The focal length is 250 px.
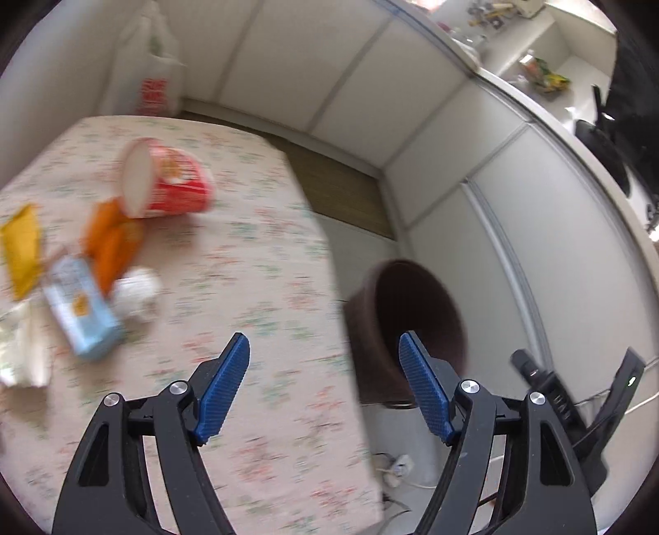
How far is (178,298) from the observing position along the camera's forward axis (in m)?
0.244

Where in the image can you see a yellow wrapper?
(21,246)

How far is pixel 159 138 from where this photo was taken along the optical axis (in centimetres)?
33.0

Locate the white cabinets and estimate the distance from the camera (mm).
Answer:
(515, 205), 528 mm

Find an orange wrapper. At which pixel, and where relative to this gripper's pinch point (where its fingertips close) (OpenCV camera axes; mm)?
(111,243), offset (-233, -67, 73)

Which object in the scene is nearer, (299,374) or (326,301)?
(299,374)

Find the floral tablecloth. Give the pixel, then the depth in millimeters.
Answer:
(263, 264), 325 millimeters

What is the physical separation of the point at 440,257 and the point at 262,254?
617mm

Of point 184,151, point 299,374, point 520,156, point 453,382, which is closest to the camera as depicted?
point 453,382

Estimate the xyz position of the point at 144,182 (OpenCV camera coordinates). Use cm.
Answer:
(-18.7, -9.3, 20.2)

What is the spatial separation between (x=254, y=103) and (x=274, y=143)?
196 mm

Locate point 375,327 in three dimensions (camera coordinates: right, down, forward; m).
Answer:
(0.067, 0.074, 0.331)

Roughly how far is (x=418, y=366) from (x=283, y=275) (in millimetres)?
263

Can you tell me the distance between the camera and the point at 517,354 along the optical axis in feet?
0.571

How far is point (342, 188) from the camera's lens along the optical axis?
989 millimetres

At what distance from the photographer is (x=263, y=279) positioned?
314mm

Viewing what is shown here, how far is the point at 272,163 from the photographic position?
442mm

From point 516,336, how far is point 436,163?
65.7 centimetres

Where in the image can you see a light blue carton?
(82, 309)

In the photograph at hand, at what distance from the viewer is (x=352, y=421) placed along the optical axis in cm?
27.4

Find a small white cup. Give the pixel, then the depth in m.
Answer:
[138, 291], 0.200 m

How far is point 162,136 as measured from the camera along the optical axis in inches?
13.18

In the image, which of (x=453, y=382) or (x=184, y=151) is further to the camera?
(x=184, y=151)
